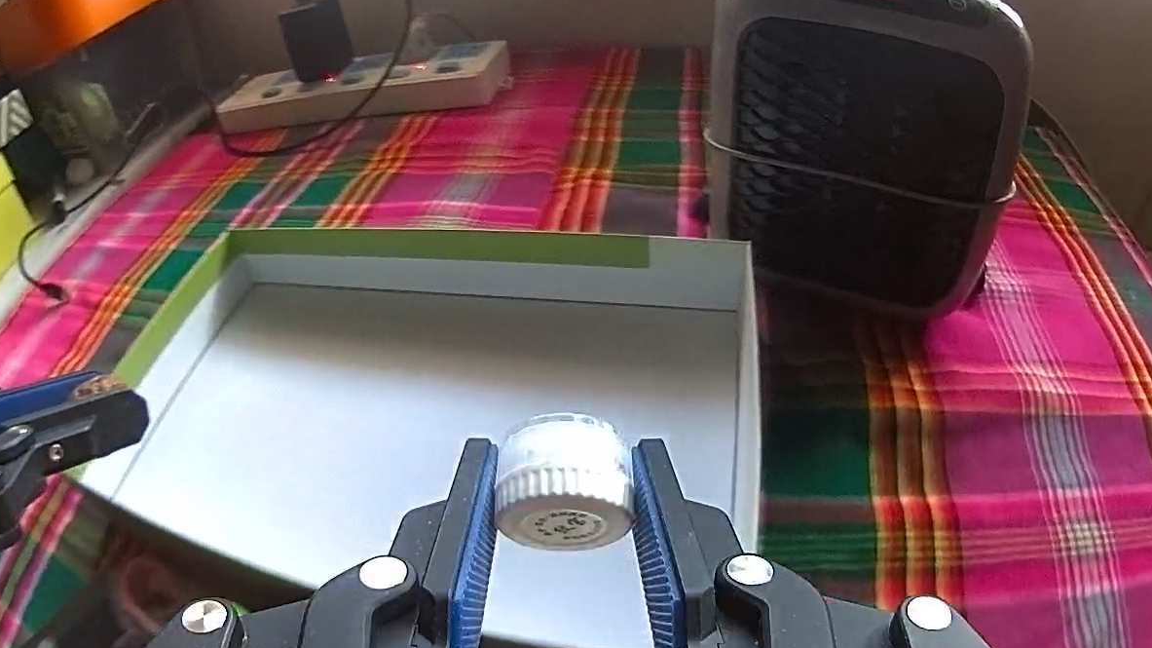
Between the small white-capped jar at (562, 490) and the small black heater at (865, 139), the nearer to the camera turns out to be the small white-capped jar.
A straight line from the small white-capped jar at (562, 490) to the small black heater at (865, 139) would be fifteen centimetres long.
